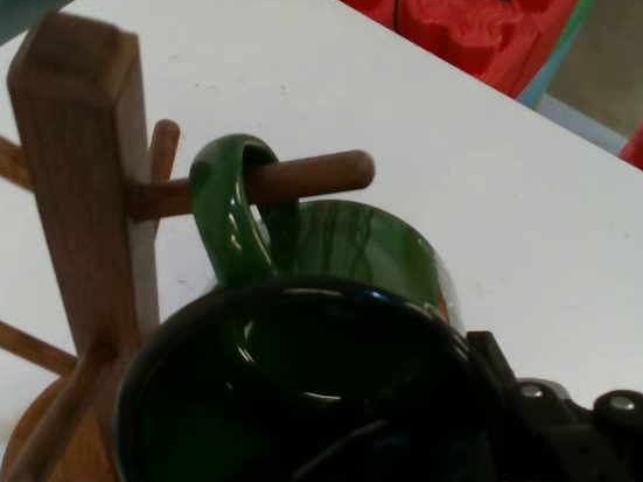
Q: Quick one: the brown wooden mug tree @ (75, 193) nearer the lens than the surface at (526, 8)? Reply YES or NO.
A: YES.
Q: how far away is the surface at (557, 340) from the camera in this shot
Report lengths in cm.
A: 50.2 cm.
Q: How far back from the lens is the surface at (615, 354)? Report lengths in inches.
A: 19.7 in.
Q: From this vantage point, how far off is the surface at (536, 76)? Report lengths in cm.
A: 102.0 cm.
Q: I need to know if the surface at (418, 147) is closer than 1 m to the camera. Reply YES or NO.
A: YES.
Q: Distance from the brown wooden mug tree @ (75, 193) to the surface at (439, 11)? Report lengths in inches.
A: 27.4 in.
